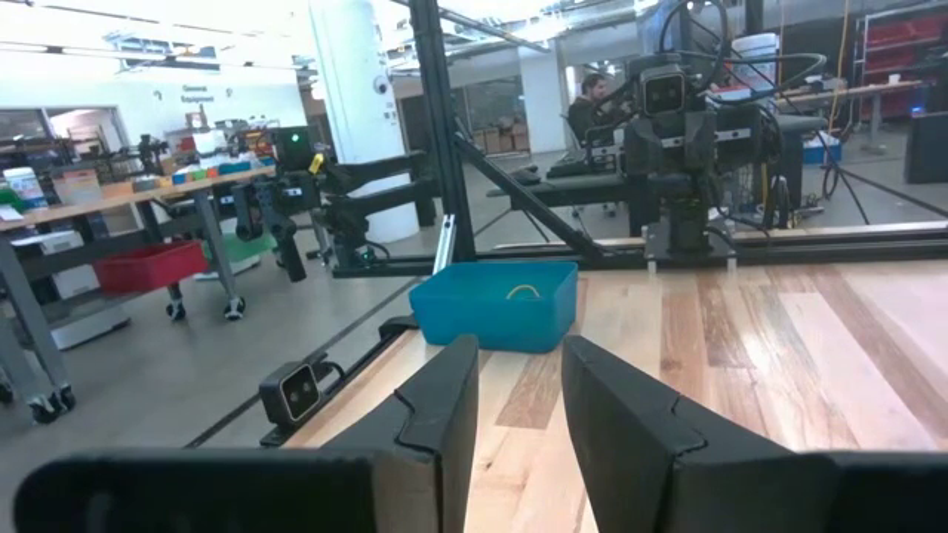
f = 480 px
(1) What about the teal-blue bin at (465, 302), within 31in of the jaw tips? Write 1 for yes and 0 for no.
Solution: 1
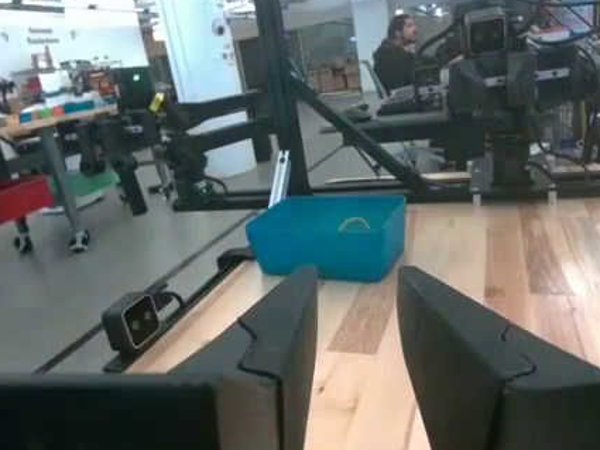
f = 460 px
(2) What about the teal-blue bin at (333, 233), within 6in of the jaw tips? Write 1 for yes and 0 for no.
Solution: 0
